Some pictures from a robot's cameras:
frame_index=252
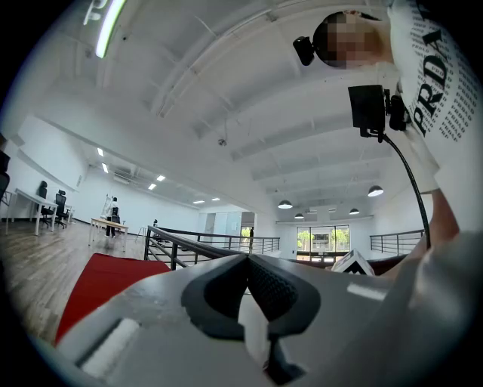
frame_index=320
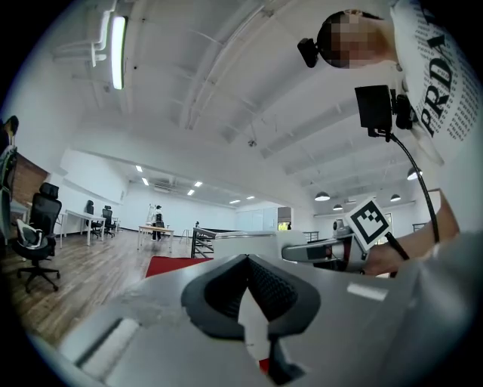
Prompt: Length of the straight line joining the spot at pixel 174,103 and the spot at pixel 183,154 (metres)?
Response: Somewhere around 1.11 meters.

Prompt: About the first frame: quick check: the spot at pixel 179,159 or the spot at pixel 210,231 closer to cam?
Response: The spot at pixel 179,159 is in front.

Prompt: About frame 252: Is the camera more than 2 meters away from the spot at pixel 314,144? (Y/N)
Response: Y

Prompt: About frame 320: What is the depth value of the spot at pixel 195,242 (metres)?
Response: I'd say 2.13 meters.

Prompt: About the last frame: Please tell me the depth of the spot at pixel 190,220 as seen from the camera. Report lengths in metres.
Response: Close to 5.80 meters.

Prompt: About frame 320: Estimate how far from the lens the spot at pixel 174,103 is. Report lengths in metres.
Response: The spot at pixel 174,103 sits about 1.71 meters away.

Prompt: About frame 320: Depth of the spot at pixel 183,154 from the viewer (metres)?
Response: 2.27 meters, roughly.

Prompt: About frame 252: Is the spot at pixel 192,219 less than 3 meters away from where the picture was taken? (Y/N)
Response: N

